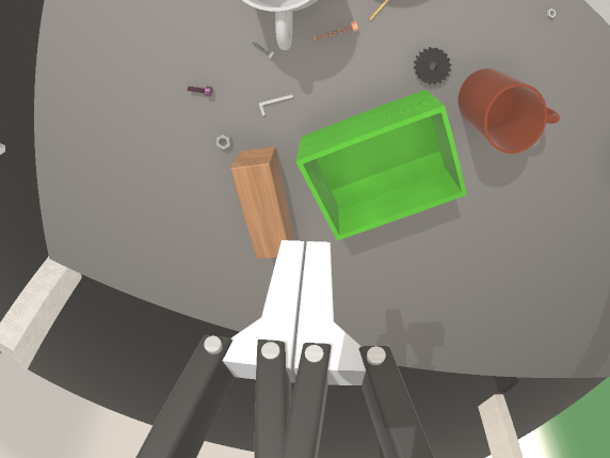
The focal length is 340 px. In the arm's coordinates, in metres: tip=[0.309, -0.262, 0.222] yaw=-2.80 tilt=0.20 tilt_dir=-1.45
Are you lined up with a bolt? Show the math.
Bolt: pixel (336, 32)
Going straight down, the gripper lands at: (322, 80)
Gap right in the image ≈ 0.013 m
Gap up in the image ≈ 0.053 m
Image right, in the arm's axes = (cos(yaw), sin(yaw)) = (cos(-2.80), sin(-2.80)) = (-0.942, -0.335)
Image up, in the arm's axes = (-sin(yaw), cos(yaw)) = (0.335, -0.942)
Move = gap right × image right + gap up × image up = 0.013 × (-0.942, -0.335) + 0.053 × (0.335, -0.942) = (0.006, -0.054) m
Goal = tip + move = (0.309, -0.262) + (0.006, -0.054) = (0.315, -0.316) m
Distance to move = √(0.006² + (-0.054)²) = 0.054 m
Lined up (within 0.02 m)? 0.054 ≥ 0.02, so no
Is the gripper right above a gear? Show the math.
Gear: pixel (426, 62)
Going straight down, the gripper lands at: (322, 80)
Gap right in the image ≈ 0.108 m
Gap up in the image ≈ 0.026 m
Image right, in the arm's axes = (cos(yaw), sin(yaw)) = (cos(-2.80), sin(-2.80)) = (-0.942, -0.335)
Image up, in the arm's axes = (-sin(yaw), cos(yaw)) = (0.335, -0.942)
Move = gap right × image right + gap up × image up = 0.108 × (-0.942, -0.335) + 0.026 × (0.335, -0.942) = (-0.093, -0.061) m
Goal = tip + move = (0.309, -0.262) + (-0.093, -0.061) = (0.216, -0.323) m
Distance to move = √((-0.093)² + (-0.061)²) = 0.111 m
Lined up (within 0.02 m)? 0.111 ≥ 0.02, so no
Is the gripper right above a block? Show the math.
Block: pixel (262, 200)
Going straight down, the gripper lands at: (322, 80)
Gap right in the image ≈ -0.063 m
Gap up in the image ≈ -0.121 m
Image right, in the arm's axes = (cos(yaw), sin(yaw)) = (cos(-2.80), sin(-2.80)) = (-0.942, -0.335)
Image up, in the arm's axes = (-sin(yaw), cos(yaw)) = (0.335, -0.942)
Move = gap right × image right + gap up × image up = -0.063 × (-0.942, -0.335) + (-0.121) × (0.335, -0.942) = (0.019, 0.135) m
Goal = tip + move = (0.309, -0.262) + (0.019, 0.135) = (0.328, -0.127) m
Distance to move = √(0.019² + 0.135²) = 0.136 m
Lined up (within 0.02 m)? 0.136 ≥ 0.02, so no
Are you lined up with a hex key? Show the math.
Hex key: pixel (273, 100)
Going straight down, the gripper lands at: (322, 80)
Gap right in the image ≈ -0.053 m
Gap up in the image ≈ -0.023 m
Image right, in the arm's axes = (cos(yaw), sin(yaw)) = (cos(-2.80), sin(-2.80)) = (-0.942, -0.335)
Image up, in the arm's axes = (-sin(yaw), cos(yaw)) = (0.335, -0.942)
Move = gap right × image right + gap up × image up = -0.053 × (-0.942, -0.335) + (-0.023) × (0.335, -0.942) = (0.042, 0.039) m
Goal = tip + move = (0.309, -0.262) + (0.042, 0.039) = (0.351, -0.223) m
Distance to move = √(0.042² + 0.039²) = 0.057 m
Lined up (within 0.02 m)? 0.057 ≥ 0.02, so no
